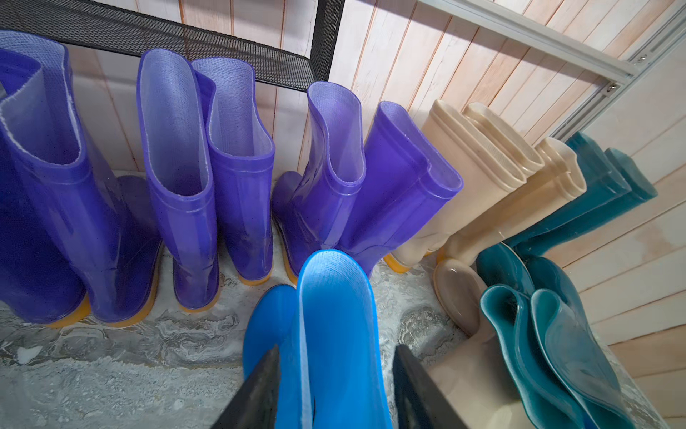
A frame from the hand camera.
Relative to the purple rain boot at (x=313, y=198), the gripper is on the right.
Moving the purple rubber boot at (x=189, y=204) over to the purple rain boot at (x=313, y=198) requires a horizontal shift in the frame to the right.
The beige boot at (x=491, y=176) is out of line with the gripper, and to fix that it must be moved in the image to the left.
